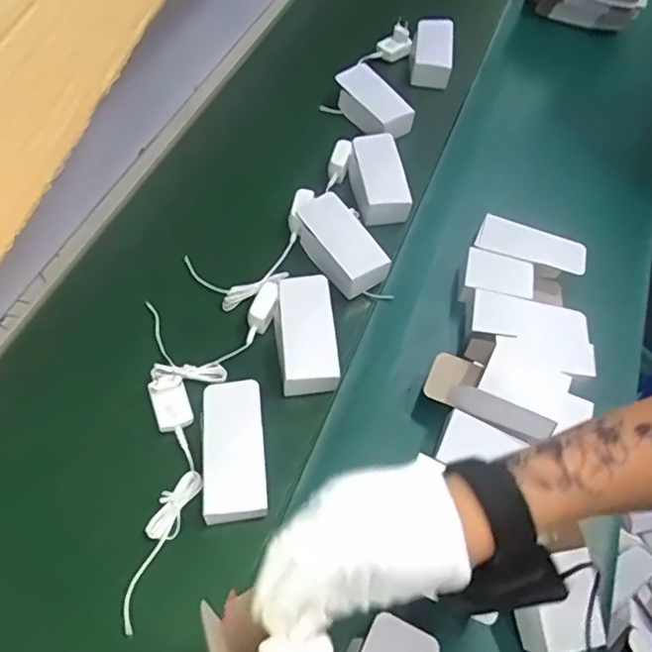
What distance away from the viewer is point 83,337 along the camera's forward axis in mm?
697

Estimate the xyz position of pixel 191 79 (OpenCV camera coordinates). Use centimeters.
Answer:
(-24.0, -44.1, 103.7)

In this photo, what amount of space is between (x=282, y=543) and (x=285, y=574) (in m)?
0.015

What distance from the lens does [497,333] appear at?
69.1 cm

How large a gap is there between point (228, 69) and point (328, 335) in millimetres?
546

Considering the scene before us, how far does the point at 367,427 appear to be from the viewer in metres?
0.701

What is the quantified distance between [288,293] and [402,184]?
25.1 cm

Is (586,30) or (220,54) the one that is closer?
(220,54)

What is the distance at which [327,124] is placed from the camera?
39.00 inches

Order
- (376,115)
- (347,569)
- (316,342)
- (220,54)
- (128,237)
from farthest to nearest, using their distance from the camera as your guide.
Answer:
(220,54)
(376,115)
(128,237)
(316,342)
(347,569)

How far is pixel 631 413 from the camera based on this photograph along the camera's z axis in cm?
35.7

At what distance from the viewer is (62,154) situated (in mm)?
280

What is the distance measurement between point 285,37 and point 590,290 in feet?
2.038

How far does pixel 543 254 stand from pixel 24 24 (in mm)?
662

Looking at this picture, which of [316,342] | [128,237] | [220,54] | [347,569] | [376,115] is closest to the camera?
[347,569]

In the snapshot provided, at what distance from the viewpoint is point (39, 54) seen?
30.5 cm

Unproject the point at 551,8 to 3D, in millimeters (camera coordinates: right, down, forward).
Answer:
(459, -647, 1180)

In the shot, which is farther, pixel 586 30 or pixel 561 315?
pixel 586 30

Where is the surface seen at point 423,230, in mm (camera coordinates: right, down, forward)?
(142, -139, 840)

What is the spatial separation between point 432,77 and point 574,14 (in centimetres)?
38.6

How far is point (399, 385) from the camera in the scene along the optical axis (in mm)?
720

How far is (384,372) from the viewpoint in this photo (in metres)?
0.720

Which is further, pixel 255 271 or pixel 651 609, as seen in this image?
pixel 651 609
